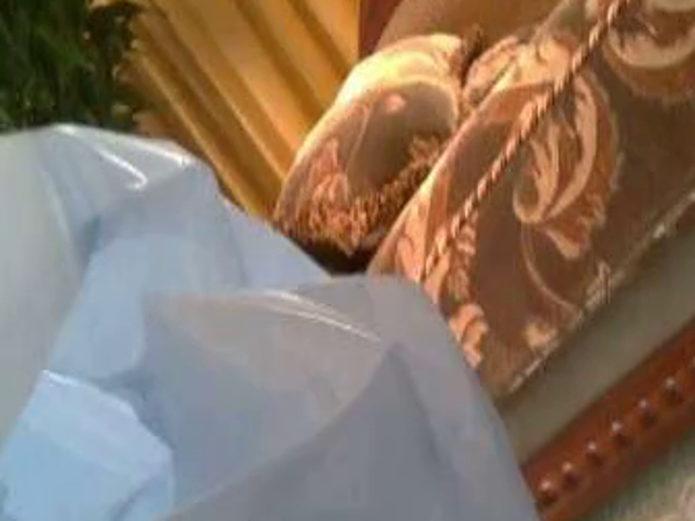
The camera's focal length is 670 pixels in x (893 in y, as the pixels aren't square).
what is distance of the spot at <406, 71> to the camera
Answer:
45.7 in
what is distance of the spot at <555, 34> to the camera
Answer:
28.9 in
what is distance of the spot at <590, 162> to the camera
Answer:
27.7 in
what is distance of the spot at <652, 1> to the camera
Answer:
25.8 in
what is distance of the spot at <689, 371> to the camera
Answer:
30.5 in
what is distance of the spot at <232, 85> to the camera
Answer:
104.0 in
